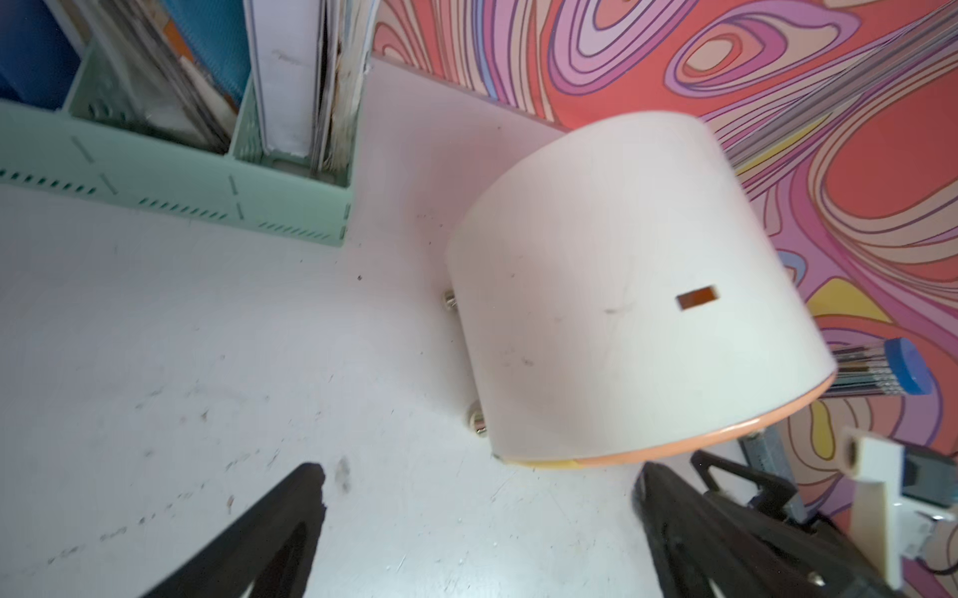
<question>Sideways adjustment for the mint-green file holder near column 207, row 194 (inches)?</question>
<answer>left: 8.3 inches</answer>
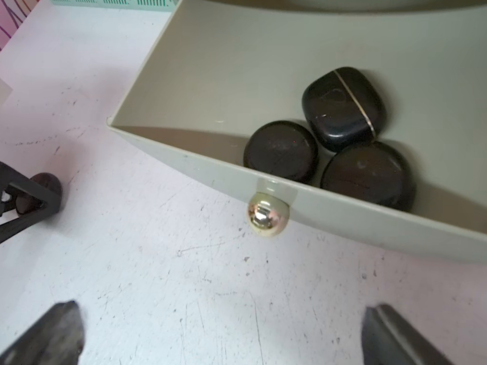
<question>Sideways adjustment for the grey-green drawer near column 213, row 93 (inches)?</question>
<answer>left: 0.5 inches</answer>
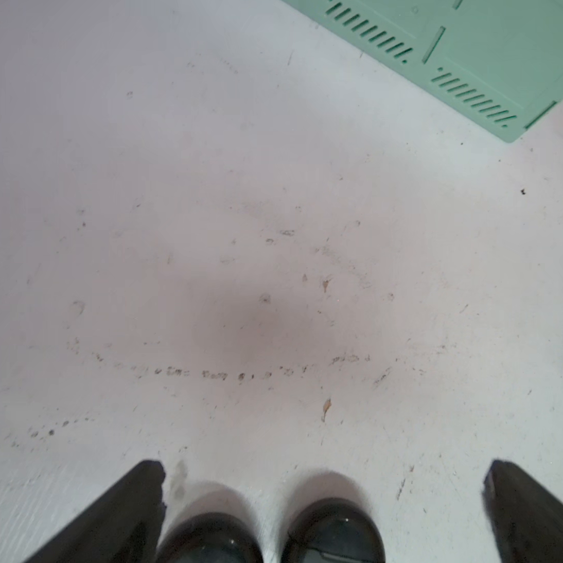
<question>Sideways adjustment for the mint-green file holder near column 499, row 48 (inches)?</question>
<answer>right: 3.9 inches</answer>
